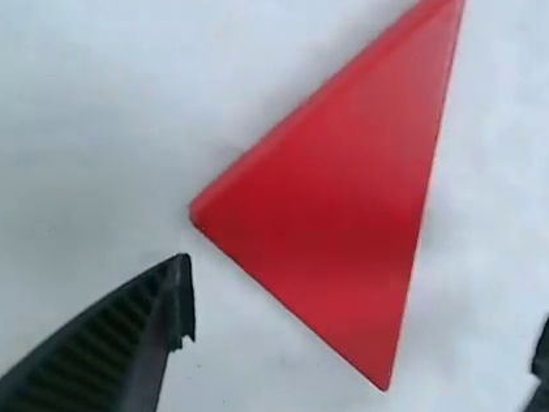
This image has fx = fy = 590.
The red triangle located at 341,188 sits 122 mm from the camera.
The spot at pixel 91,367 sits 94 mm from the camera.
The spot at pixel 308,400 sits 164 mm from the camera.
